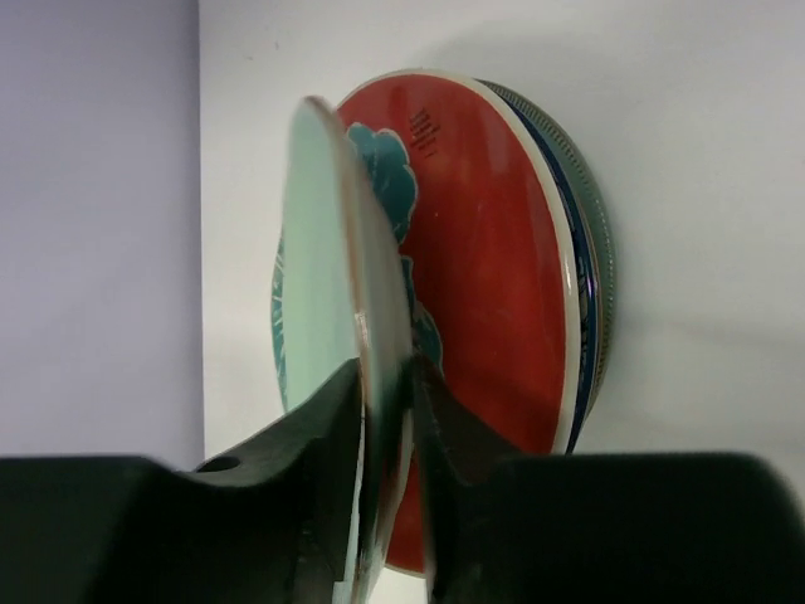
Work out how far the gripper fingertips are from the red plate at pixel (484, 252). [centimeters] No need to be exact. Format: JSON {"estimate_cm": 5}
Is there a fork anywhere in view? No, there's no fork in view.
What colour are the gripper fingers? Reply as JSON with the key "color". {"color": "black"}
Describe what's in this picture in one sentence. A dark gripper holds a pale plate edge-on above a stack of plates, the top one red with a teal design, on a white surface.
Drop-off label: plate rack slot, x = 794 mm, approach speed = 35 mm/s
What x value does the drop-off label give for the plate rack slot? The label gives x = 794 mm for the plate rack slot.
